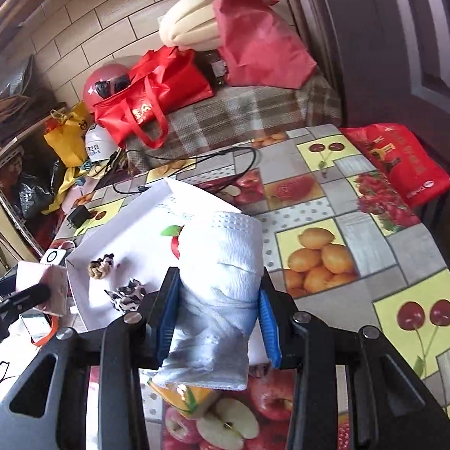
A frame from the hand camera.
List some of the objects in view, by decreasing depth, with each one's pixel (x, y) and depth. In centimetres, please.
white cap: [100, 145], 84.6 cm
yellow bag: [64, 133], 80.2 cm
pink helmet: [108, 72], 72.0 cm
red plastic bag: [165, 80], 61.3 cm
black power adapter: [79, 215], 60.0 cm
white open tray: [135, 239], 45.8 cm

